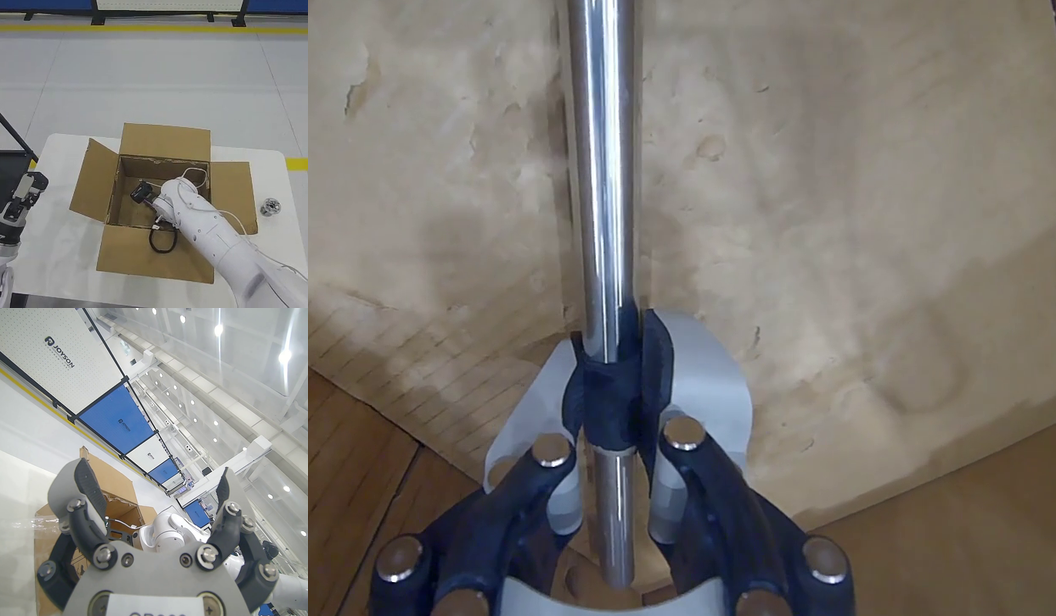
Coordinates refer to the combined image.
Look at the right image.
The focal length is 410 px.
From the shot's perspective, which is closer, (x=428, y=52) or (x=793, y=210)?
(x=428, y=52)

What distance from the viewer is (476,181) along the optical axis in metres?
0.109

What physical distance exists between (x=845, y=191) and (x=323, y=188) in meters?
0.148

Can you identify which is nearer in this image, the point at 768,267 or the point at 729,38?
the point at 729,38

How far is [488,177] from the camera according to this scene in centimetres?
10.9

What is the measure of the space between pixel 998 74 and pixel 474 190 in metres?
0.147

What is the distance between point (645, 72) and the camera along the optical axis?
9.5 cm

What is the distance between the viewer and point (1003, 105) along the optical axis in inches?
4.74

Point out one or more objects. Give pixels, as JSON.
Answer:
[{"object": "polished metal rod", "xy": [601, 130]}]

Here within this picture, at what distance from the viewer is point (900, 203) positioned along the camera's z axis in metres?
0.130

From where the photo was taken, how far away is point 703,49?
99mm

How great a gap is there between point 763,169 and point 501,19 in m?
0.076

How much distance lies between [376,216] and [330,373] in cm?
6.4

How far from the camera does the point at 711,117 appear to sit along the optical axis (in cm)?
10.7

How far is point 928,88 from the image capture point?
11.4 cm

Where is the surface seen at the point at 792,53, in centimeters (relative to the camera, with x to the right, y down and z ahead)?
(2.7, -6.2, 10.4)

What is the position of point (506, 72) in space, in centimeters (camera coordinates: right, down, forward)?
(-4.4, -5.8, 9.8)

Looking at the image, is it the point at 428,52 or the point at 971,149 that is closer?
the point at 428,52
